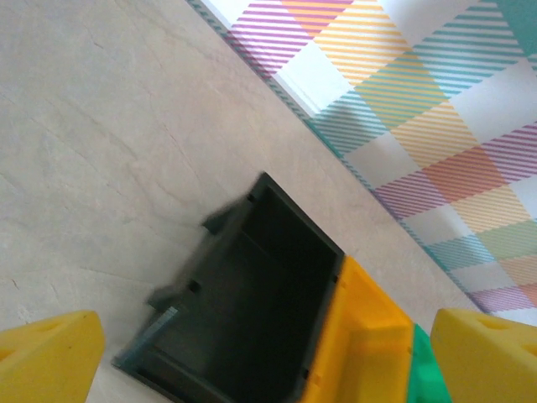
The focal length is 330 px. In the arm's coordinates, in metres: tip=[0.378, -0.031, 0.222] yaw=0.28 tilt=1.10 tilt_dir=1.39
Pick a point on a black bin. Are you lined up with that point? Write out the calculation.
Black bin: pixel (193, 294)
Spot straight below the gripper: (78, 353)
Gap right in the image ≈ 0.049 m
Gap up in the image ≈ 0.037 m
Image right, in the arm's axes = (cos(yaw), sin(yaw)) = (cos(0.28), sin(0.28)) = (0.961, 0.276)
Image up, in the arm's axes = (-sin(yaw), cos(yaw)) = (-0.276, 0.961)
Move = gap right * image right + gap up * image up = 0.049 * (0.961, 0.276) + 0.037 * (-0.276, 0.961) = (0.037, 0.049) m
Goal = tip + move = (0.378, -0.031) + (0.037, 0.049) = (0.415, 0.018) m
Distance to move = sqrt(0.037^2 + 0.049^2) = 0.061 m
Lined up (within 0.02 m)? 0.061 >= 0.02, so no
